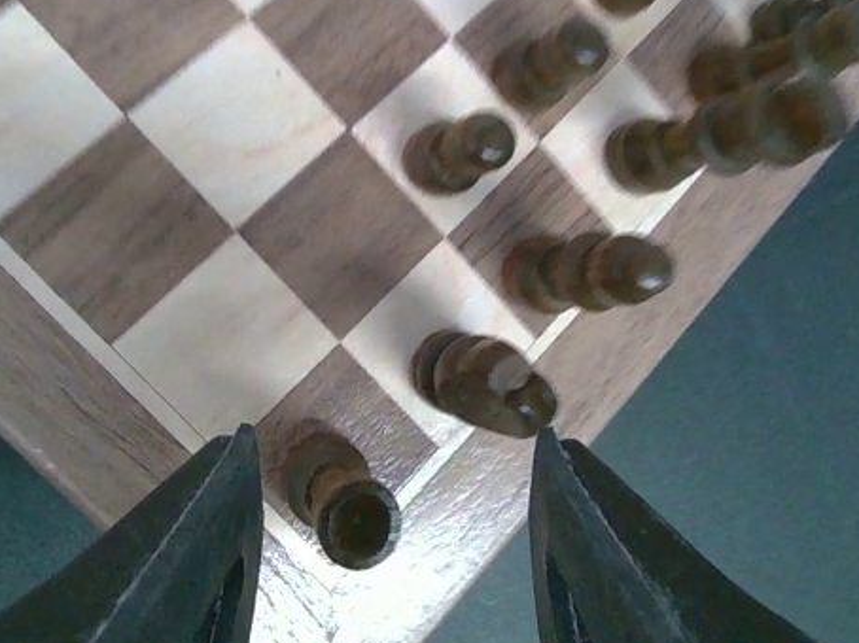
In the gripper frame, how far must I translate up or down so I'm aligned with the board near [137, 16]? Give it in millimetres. up 46 millimetres
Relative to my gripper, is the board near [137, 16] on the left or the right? left
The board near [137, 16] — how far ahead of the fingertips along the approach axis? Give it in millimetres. ~71 millimetres
